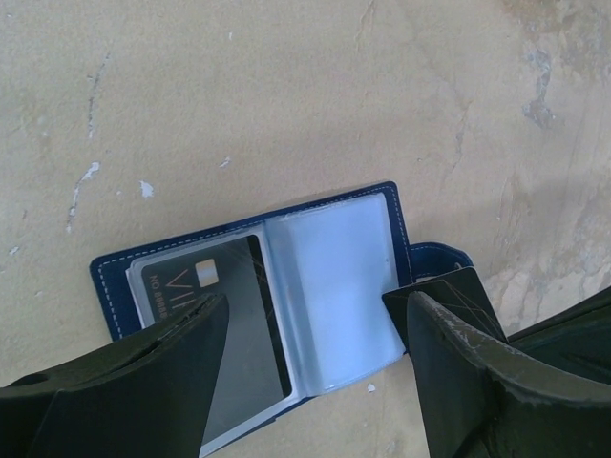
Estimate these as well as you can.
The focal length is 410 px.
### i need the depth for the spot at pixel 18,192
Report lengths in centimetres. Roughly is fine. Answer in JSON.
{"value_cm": 17}

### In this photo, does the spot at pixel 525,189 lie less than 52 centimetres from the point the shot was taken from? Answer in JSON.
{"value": true}

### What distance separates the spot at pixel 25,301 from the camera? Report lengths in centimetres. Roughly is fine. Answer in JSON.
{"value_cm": 17}

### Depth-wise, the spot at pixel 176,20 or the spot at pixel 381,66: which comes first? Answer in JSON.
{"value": "spot at pixel 176,20"}

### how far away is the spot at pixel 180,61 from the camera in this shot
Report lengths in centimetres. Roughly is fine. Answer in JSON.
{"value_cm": 19}

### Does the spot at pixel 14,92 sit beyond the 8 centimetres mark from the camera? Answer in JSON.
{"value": true}

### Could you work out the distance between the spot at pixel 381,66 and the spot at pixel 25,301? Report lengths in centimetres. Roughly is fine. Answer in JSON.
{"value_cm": 20}

